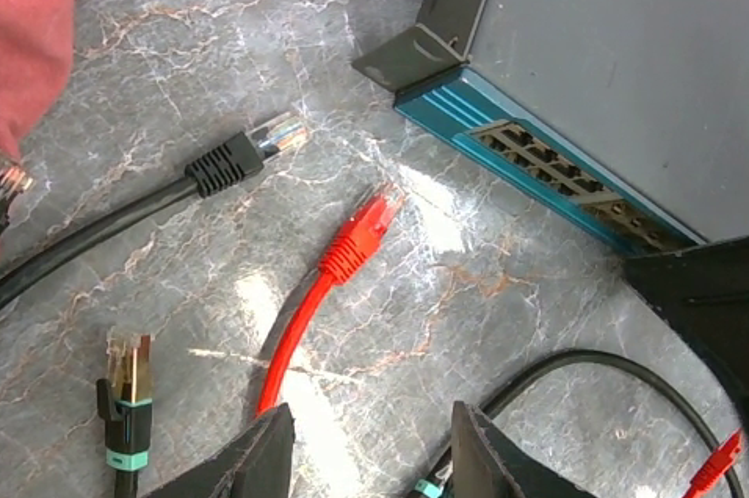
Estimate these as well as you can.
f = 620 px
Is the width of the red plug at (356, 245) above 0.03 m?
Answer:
Nope
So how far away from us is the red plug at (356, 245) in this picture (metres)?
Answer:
Around 0.220 m
